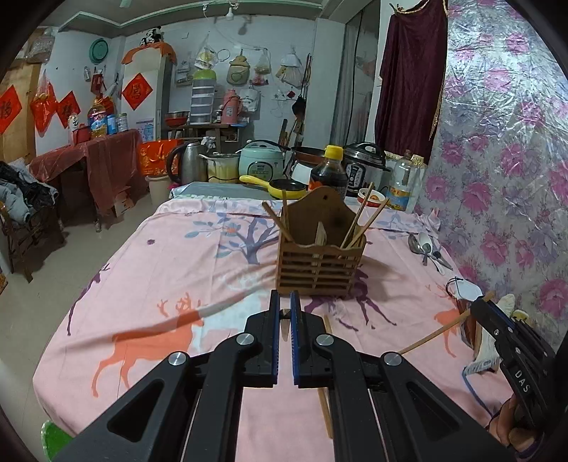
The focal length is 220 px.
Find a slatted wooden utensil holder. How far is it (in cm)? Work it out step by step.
Pixel: (308, 268)
Edges: (319, 294), (324, 186)
Apparent size = √((324 − 319)² + (294 − 186)²) = 108 px
Real size ≈ 19.9 cm
Distance = focal length × real size / apparent size = 220 × 19.9 / 108 = 40.5 cm
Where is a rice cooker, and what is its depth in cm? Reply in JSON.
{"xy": [364, 159], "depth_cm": 96.7}
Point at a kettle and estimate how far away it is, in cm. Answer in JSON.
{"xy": [192, 169], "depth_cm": 95.2}
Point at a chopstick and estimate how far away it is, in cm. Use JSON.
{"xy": [344, 239], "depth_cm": 40.9}
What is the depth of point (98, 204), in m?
1.216
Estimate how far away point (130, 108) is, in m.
1.613
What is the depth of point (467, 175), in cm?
52.0
